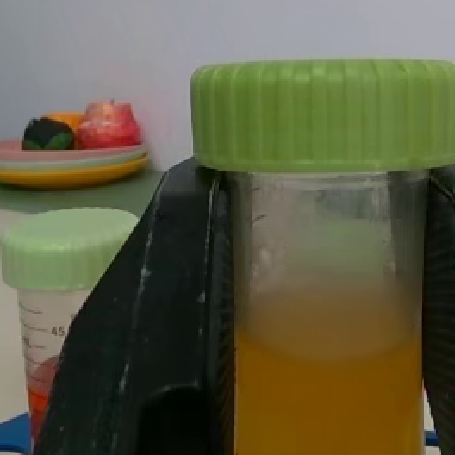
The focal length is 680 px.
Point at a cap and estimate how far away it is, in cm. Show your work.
Location: (336, 114)
Edge pixels: (325, 61), (325, 171)
Span in the image = 171 − 61 = 110 px
Physical span ≈ 1.2 cm
Distance from the camera = focal length × physical span ÷ span in the image = 680 × 1.2 ÷ 110 = 7.4 cm
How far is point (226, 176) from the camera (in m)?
0.08
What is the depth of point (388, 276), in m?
0.09
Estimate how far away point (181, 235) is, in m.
0.07
